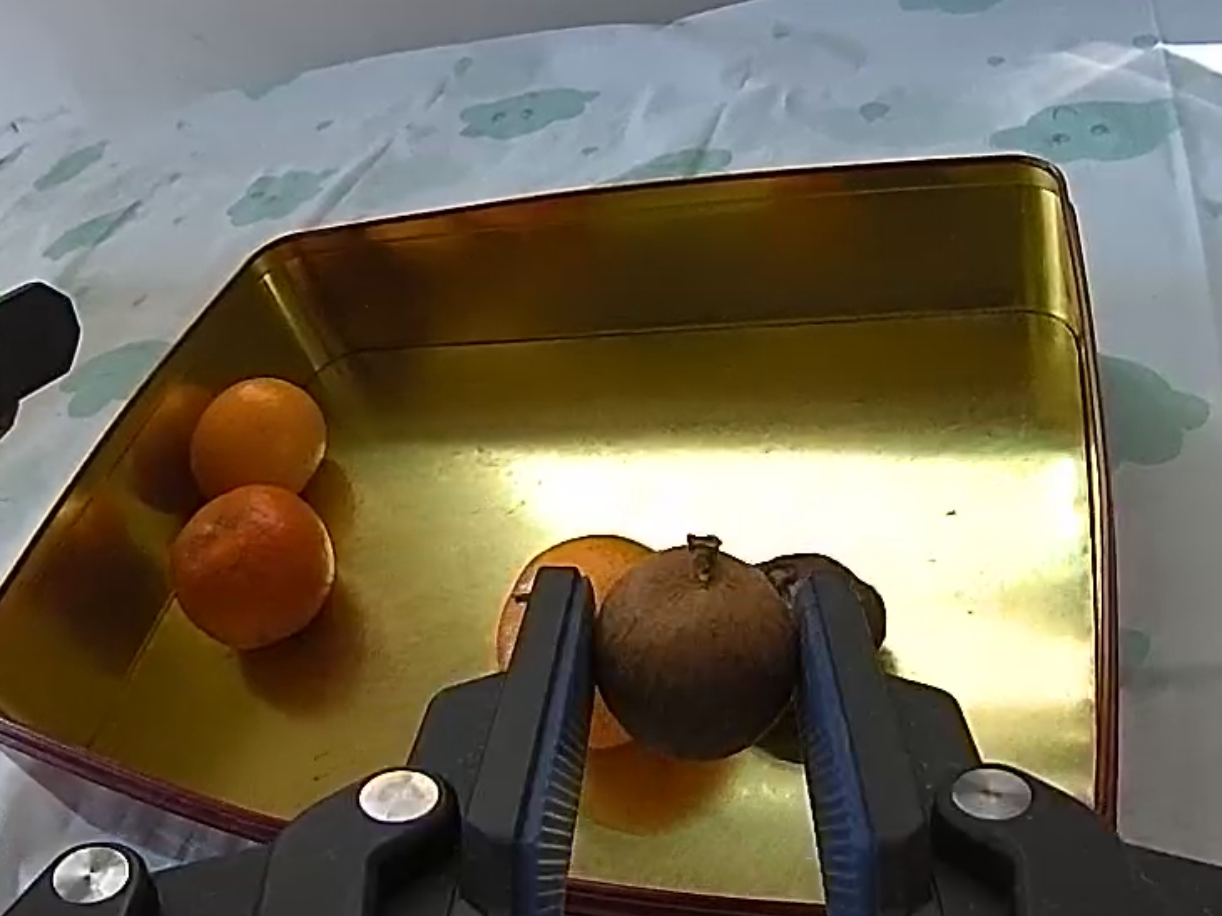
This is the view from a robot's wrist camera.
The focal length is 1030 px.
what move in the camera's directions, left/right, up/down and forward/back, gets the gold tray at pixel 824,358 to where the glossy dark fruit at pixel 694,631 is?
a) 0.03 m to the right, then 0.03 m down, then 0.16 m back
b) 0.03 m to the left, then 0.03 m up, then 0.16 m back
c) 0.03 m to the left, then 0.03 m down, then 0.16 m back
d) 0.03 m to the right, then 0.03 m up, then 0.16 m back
c
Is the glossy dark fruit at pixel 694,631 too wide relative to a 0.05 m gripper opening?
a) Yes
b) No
b
